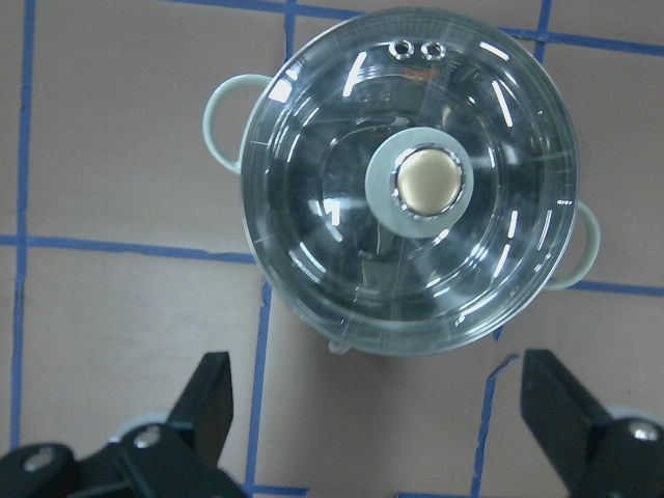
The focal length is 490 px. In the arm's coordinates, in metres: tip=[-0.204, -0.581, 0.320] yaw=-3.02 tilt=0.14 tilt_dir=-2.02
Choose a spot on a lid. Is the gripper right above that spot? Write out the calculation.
Lid: pixel (409, 155)
Going straight down, the gripper lands at: (336, 257)
Gap right in the picture ≈ 0.036 m
Gap up in the picture ≈ 0.080 m
Picture right, in the arm's axes = (cos(yaw), sin(yaw)) = (cos(-3.02), sin(-3.02)) = (-0.993, -0.121)
Picture up, in the arm's axes = (-sin(yaw), cos(yaw)) = (0.121, -0.993)
Move = gap right * picture right + gap up * picture up = 0.036 * (-0.993, -0.121) + 0.080 * (0.121, -0.993) = (-0.026, -0.084) m
New position = tip + move = (-0.204, -0.581) + (-0.026, -0.084) = (-0.230, -0.665) m
Length of the move = sqrt((-0.026)^2 + (-0.084)^2) = 0.088 m
Lined up (within 0.02 m)? 0.088 >= 0.02, so no
